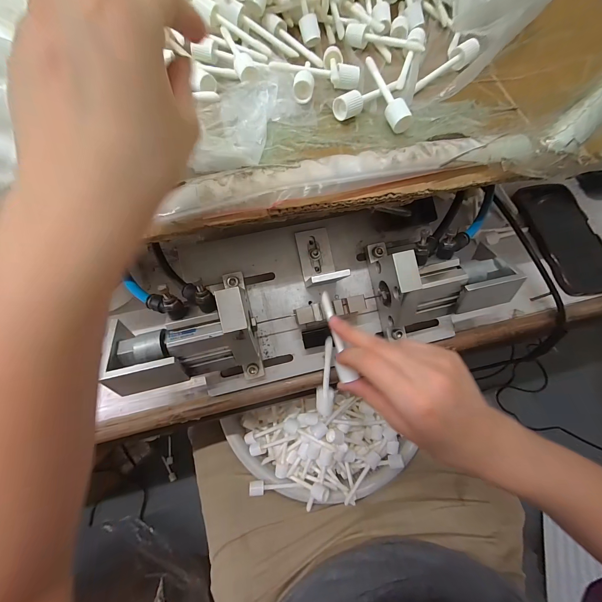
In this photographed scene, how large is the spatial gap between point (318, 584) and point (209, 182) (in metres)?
0.419

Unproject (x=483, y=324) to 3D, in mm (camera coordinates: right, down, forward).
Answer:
(225, 28, 338)

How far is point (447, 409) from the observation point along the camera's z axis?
7.28 inches

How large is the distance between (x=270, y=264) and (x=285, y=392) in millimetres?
141

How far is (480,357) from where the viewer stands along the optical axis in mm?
460

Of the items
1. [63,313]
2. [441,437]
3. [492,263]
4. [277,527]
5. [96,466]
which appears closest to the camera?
[63,313]

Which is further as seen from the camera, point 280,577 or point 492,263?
point 280,577

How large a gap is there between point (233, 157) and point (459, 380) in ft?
0.764

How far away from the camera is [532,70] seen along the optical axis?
27.3 centimetres

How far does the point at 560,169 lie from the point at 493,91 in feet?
0.349

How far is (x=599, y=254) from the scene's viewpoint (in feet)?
1.232

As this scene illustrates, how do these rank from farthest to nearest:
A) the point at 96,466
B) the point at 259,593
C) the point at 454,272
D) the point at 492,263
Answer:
the point at 96,466 > the point at 259,593 > the point at 492,263 > the point at 454,272

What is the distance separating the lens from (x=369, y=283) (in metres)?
0.307

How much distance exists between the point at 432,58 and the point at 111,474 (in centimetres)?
120.3

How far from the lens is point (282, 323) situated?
300 millimetres

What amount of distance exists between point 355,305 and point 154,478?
3.121 ft

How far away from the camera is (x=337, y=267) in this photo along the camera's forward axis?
304 mm

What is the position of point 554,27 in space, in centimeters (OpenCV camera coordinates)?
(27.4, -29.5, 29.0)

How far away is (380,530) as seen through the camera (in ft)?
1.196

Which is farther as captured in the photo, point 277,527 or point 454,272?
point 277,527

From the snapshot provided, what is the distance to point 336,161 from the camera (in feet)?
0.691

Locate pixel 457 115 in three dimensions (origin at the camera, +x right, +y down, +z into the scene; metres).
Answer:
(0.144, -0.171, 0.249)

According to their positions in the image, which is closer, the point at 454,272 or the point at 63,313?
the point at 63,313
